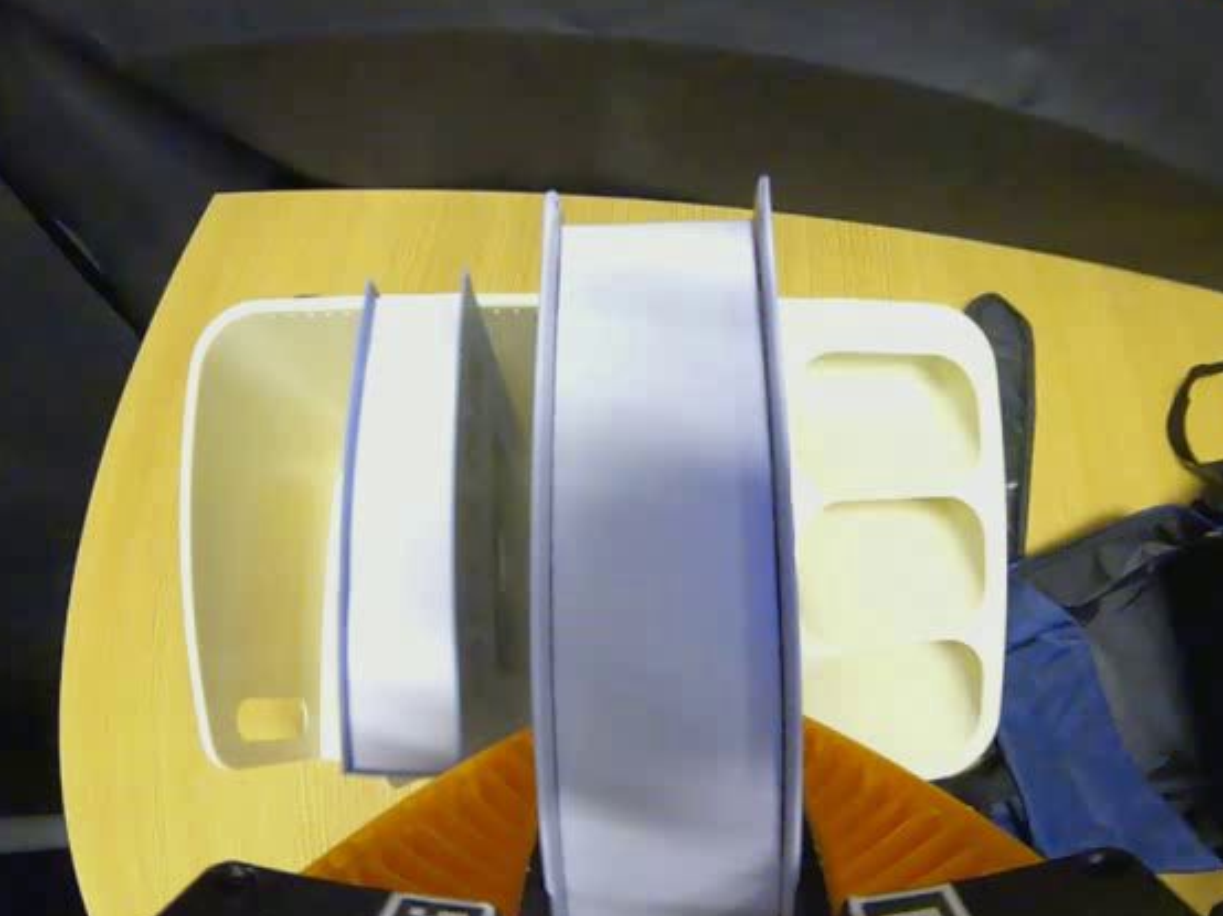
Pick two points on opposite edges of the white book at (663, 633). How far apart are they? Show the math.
Actual size ~ 4.1 cm
Edges: (532, 639), (795, 628)
Apparent size = sqrt((795 - 532)**2 + (639 - 628)**2) = 263 px
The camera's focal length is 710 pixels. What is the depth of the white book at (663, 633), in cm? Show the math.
Depth = focal length * actual size / apparent size = 710 * 4.1 / 263 = 11.1 cm
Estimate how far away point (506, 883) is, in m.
0.078
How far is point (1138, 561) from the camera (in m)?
0.405
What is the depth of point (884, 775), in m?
0.110
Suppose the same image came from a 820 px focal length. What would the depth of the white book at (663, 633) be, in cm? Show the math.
Depth = focal length * actual size / apparent size = 820 * 4.1 / 263 = 12.8 cm
